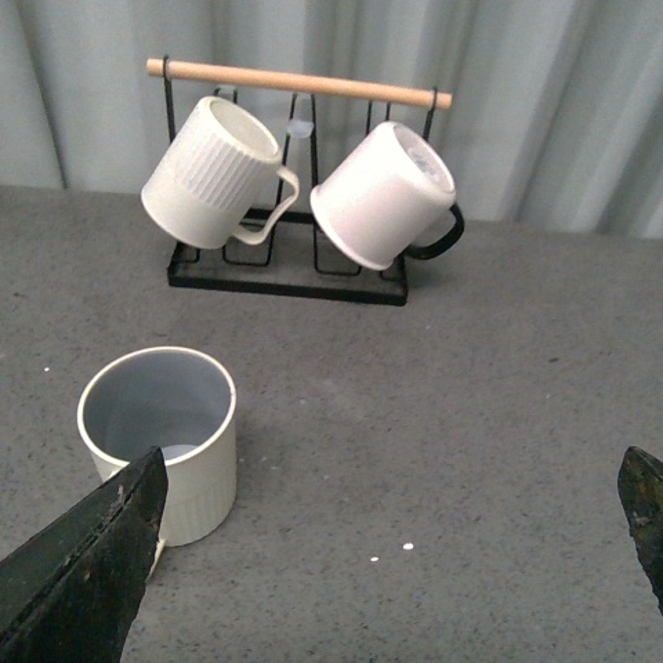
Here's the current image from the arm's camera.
How far are the pincers' tips from the cup seen at x=221, y=158? Answer: About 356 millimeters from the cup seen at x=221, y=158.
